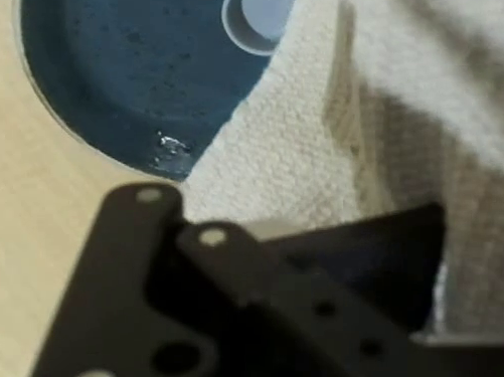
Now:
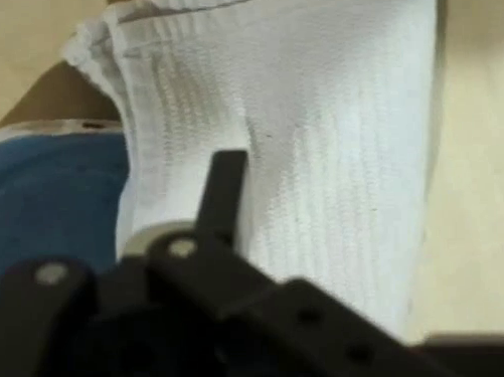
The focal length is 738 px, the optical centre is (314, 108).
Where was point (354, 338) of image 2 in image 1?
on the gripper
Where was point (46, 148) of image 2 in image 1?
out of view
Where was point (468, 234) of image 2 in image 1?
out of view
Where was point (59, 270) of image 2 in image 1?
on the gripper
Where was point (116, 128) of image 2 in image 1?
out of view
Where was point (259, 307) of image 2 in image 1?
on the gripper
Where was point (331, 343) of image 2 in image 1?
on the gripper
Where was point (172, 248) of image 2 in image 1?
on the gripper
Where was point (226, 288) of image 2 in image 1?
on the gripper
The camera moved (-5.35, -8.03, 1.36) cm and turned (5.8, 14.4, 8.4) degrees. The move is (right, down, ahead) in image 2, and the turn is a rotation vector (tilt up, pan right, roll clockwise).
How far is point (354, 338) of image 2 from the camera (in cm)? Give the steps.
In image 1: it moves with the camera, so can't triangulate
Depth by eye ≈ 8.6 cm
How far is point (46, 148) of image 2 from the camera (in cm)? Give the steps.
In image 1: out of view, so can't triangulate
Depth by eye ≈ 29.6 cm
